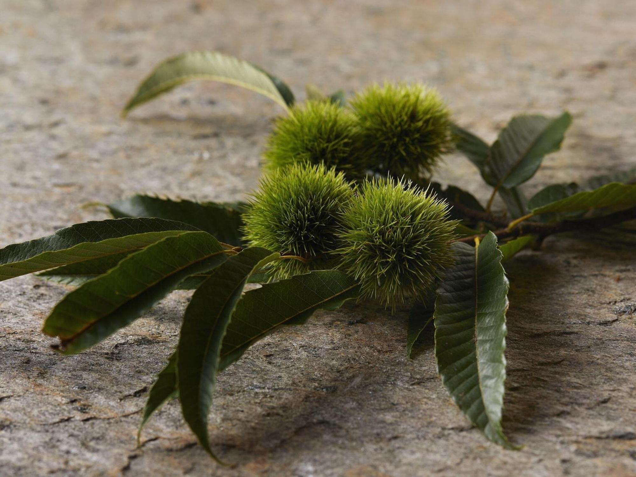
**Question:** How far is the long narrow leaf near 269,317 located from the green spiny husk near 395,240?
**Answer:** roughly 72 millimetres

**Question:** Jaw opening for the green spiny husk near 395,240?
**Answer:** roughly 62 millimetres

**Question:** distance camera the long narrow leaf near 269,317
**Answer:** roughly 494 millimetres

